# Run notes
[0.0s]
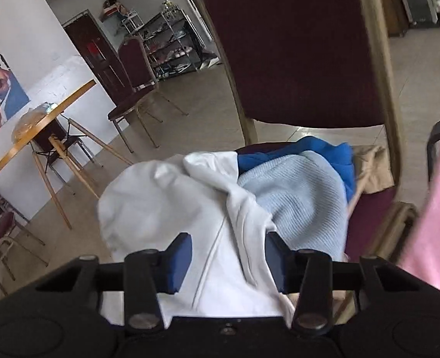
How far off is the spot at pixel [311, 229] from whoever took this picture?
approx. 291 millimetres
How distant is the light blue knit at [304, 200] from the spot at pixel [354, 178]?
approx. 85 millimetres
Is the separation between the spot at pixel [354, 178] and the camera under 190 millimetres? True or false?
false
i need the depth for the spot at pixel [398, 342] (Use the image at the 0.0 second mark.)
approx. 43 millimetres
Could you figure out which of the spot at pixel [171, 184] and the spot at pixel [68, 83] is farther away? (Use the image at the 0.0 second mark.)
the spot at pixel [68, 83]
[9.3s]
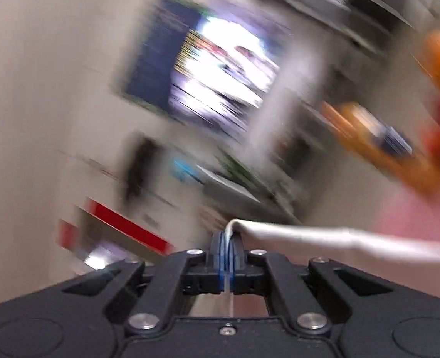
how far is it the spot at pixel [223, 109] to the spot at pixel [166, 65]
approx. 664 millimetres
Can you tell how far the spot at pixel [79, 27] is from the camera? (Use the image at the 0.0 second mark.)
approx. 3662 millimetres
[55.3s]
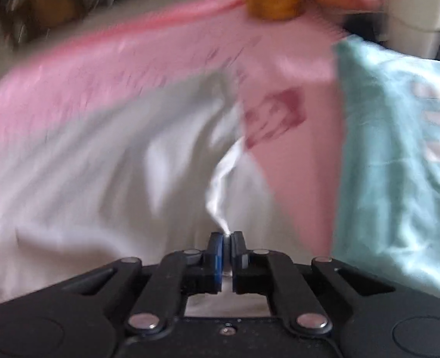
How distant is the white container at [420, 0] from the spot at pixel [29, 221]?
approx. 450 millimetres
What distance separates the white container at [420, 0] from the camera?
approx. 203 millimetres
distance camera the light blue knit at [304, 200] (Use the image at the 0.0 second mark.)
approx. 318 millimetres
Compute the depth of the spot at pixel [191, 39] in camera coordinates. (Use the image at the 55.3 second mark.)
approx. 377 millimetres
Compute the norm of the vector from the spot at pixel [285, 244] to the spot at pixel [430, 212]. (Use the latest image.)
approx. 92 millimetres
